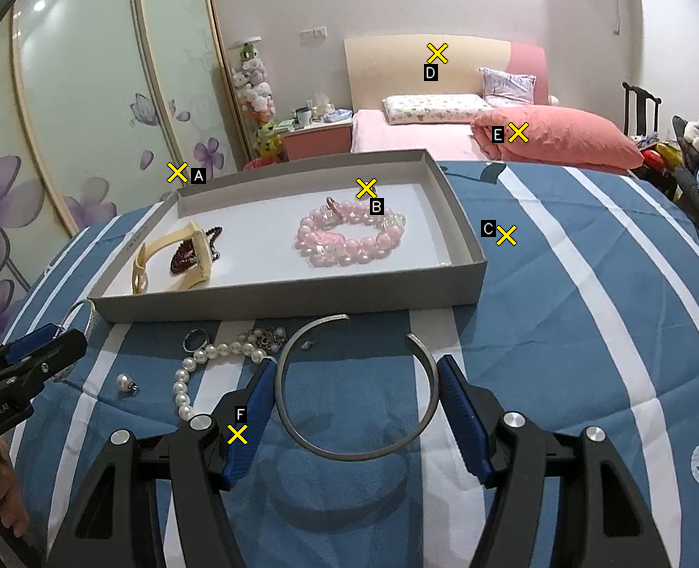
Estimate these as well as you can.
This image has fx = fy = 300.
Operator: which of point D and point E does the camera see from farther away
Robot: Point D
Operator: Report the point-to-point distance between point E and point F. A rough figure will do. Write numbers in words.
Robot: One hundred fourteen centimetres
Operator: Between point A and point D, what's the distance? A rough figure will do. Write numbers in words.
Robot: One hundred seventy-nine centimetres
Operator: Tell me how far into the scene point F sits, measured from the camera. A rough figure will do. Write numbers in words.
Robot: Seven centimetres
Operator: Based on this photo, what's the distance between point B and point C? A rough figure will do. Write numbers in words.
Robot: Fifteen centimetres
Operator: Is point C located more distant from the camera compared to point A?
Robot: No
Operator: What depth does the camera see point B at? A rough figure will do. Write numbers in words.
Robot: Thirty centimetres
